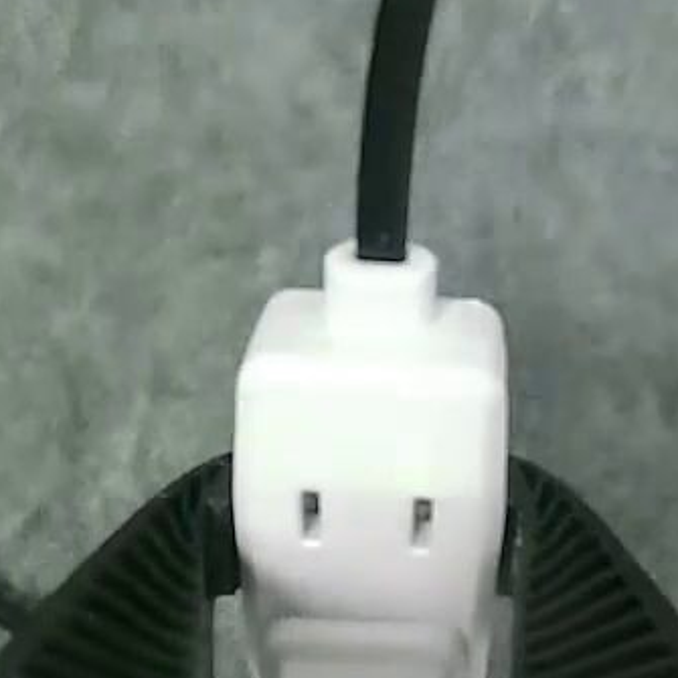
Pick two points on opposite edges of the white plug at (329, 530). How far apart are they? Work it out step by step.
Physical size ≈ 3.3 cm
Opposite edges: (236, 527), (501, 537)
Size in the image = √((501 − 236)² + (537 − 527)²) = 265 px
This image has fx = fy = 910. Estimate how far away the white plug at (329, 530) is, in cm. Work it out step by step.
Depth = focal length × physical size / size in the image = 910 × 3.3 / 265 = 11.3 cm
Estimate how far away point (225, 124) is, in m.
0.14
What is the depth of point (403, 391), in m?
0.11
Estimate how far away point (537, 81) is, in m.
0.15
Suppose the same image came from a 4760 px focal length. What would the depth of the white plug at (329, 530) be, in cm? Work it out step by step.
Depth = focal length × physical size / size in the image = 4760 × 3.3 / 265 = 59.3 cm
